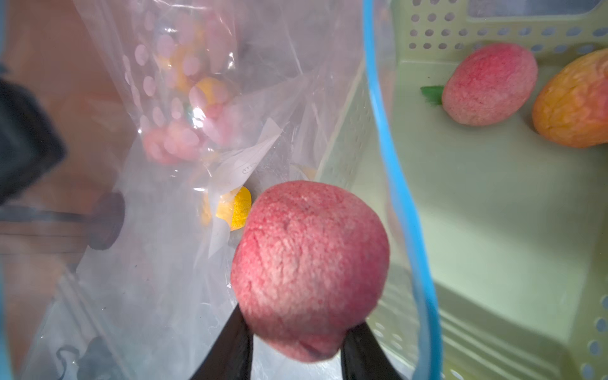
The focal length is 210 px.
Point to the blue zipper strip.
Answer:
[388, 164]

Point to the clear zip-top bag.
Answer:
[164, 263]

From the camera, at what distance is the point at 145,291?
0.37 metres

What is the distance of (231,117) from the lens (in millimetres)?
306

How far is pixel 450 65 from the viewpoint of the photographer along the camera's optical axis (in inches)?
9.26

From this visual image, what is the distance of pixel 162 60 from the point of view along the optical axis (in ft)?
1.00

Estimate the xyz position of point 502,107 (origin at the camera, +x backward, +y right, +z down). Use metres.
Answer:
(-0.182, 0.176, -0.062)

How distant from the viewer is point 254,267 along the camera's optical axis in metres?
0.07

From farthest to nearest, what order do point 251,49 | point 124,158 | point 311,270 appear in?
point 124,158, point 251,49, point 311,270

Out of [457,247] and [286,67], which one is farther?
[286,67]

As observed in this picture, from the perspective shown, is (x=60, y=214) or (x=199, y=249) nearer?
(x=199, y=249)

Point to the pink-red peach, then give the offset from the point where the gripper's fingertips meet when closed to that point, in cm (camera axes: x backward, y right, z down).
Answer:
(309,263), offset (2.7, 0.3, -2.7)

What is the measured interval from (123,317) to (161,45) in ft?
1.40

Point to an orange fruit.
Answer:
(572, 101)

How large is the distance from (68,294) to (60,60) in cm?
45.0

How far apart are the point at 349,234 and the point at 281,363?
249 millimetres

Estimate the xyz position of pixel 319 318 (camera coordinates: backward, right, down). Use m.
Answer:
(-0.066, 0.007, 0.038)

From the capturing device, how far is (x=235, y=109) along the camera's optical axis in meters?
0.31

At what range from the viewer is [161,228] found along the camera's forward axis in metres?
0.39

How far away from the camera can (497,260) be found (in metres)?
0.18

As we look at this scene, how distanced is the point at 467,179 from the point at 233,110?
0.958 feet
